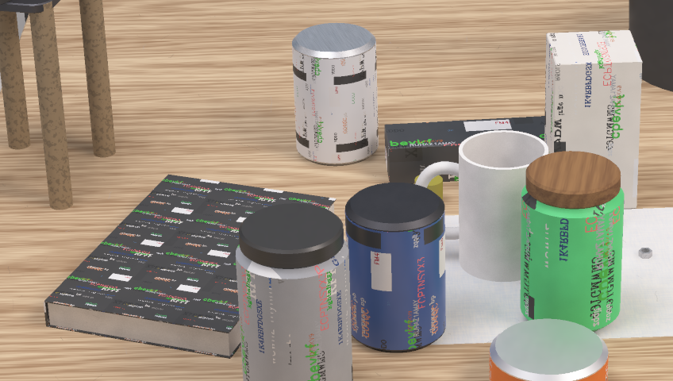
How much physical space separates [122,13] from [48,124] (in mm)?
454

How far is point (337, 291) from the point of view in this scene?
1440 mm

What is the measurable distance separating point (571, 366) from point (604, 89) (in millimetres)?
316

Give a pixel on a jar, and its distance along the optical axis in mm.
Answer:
(571,239), 1517 mm

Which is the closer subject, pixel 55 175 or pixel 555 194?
pixel 555 194

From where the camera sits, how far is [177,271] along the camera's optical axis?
5.322 feet

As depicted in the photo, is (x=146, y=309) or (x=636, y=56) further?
(x=636, y=56)

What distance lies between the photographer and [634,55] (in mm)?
1689

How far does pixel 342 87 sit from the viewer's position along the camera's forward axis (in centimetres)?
179.2

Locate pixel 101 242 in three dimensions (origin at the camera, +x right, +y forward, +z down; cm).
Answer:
(-19.0, 166.8, 4.2)

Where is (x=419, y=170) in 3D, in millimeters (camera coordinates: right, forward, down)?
(72, 1789, -18)

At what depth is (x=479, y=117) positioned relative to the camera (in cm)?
191.1

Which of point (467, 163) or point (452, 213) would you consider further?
point (452, 213)

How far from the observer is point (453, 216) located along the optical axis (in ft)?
5.703

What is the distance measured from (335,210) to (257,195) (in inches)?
2.75

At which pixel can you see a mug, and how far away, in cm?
[490,200], 160.6 cm

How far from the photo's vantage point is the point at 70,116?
1.943 metres

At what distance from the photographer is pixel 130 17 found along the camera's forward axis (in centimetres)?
215.9

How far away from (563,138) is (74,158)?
451 mm
